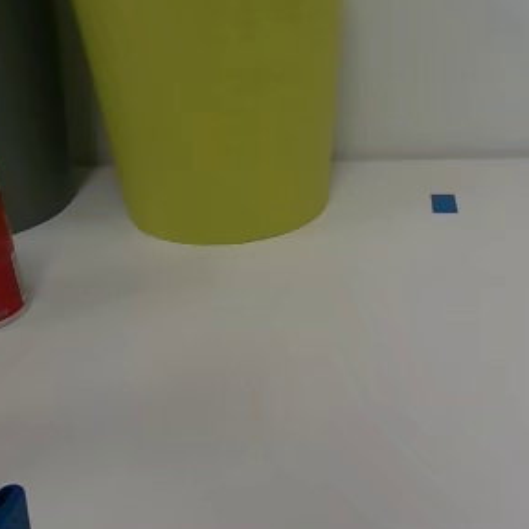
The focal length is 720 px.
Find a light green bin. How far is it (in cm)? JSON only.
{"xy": [212, 41], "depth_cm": 43.4}
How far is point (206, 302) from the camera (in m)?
0.443
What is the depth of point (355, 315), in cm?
42.4
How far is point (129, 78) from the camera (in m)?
0.460
